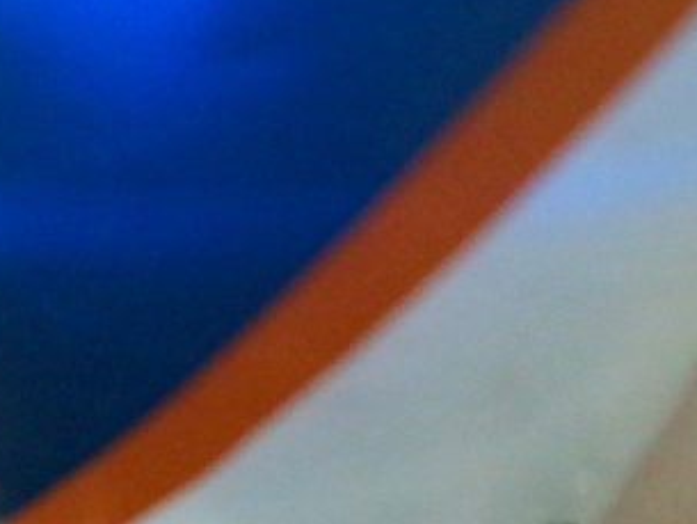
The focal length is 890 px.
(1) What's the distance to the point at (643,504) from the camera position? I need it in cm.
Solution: Depth: 23.8 centimetres.
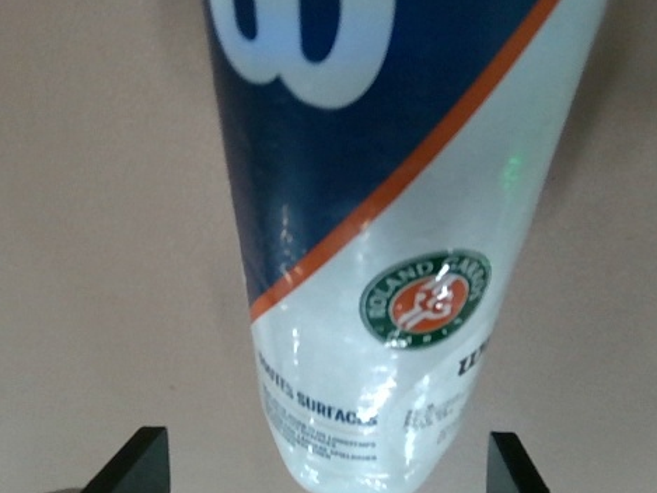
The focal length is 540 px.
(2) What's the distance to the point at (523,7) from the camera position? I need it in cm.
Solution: Depth: 7.1 centimetres.
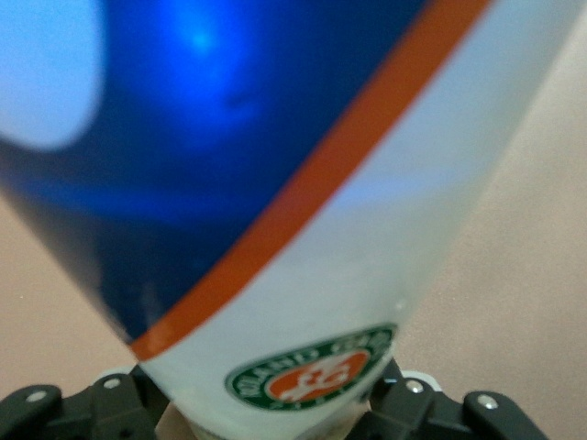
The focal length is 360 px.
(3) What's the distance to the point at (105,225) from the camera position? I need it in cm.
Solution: Depth: 9.6 centimetres.
